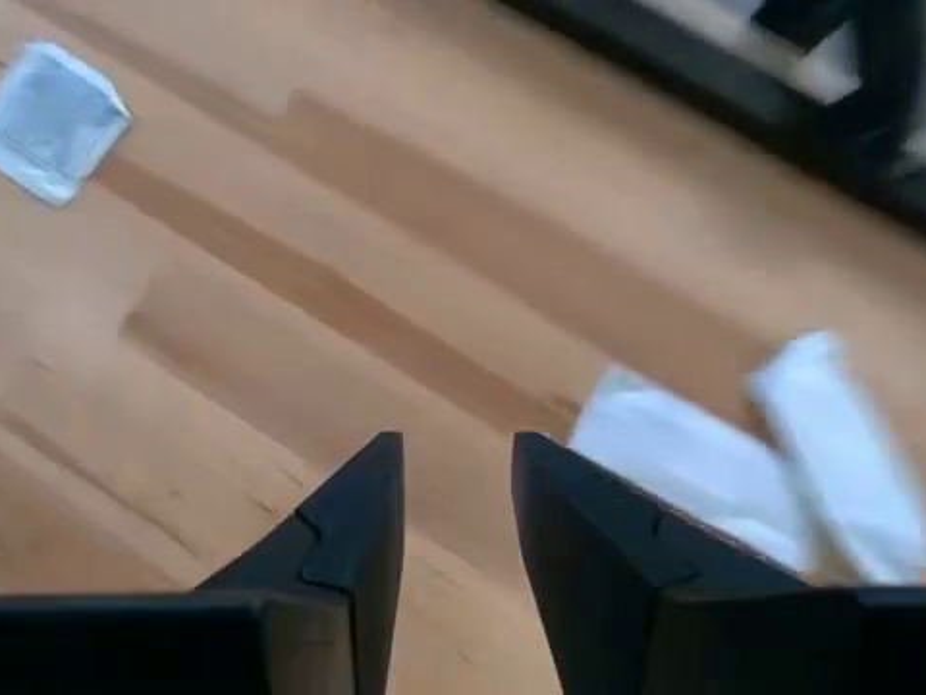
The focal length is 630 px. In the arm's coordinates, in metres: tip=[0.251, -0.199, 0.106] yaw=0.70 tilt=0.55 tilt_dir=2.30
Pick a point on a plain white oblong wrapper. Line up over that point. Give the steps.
Plain white oblong wrapper: at (830, 427)
Going straight down, the gripper lands at: (443, 463)
Offset right in the picture ≈ 0.138 m
Offset up in the picture ≈ 0.012 m
Picture right, in the arm's axes = (cos(yaw), sin(yaw)) = (cos(0.70), sin(0.70)) = (0.765, 0.644)
Picture up, in the arm's axes = (-sin(yaw), cos(yaw)) = (-0.644, 0.765)
Move = offset right × picture right + offset up × picture up = 0.138 × (0.765, 0.644) + 0.012 × (-0.644, 0.765) = (0.098, 0.098) m
Goal = tip + move = (0.251, -0.199) + (0.098, 0.098) = (0.349, -0.101) m
Distance to move = √(0.098² + 0.098²) = 0.139 m
Already lined up (within 0.02 m)? 0.139 ≥ 0.02, so no
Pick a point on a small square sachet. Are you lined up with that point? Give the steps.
Small square sachet: at (51, 122)
Going straight down, the gripper lands at: (443, 463)
Offset right in the picture ≈ -0.149 m
Offset up in the picture ≈ 0.126 m
Picture right, in the arm's axes = (cos(yaw), sin(yaw)) = (cos(0.70), sin(0.70)) = (0.765, 0.644)
Picture up, in the arm's axes = (-sin(yaw), cos(yaw)) = (-0.644, 0.765)
Move = offset right × picture right + offset up × picture up = -0.149 × (0.765, 0.644) + 0.126 × (-0.644, 0.765) = (-0.195, 0.000) m
Goal = tip + move = (0.251, -0.199) + (-0.195, 0.000) = (0.056, -0.199) m
Distance to move = √((-0.195)² + 0.000²) = 0.195 m
Lined up (within 0.02 m)? 0.195 ≥ 0.02, so no
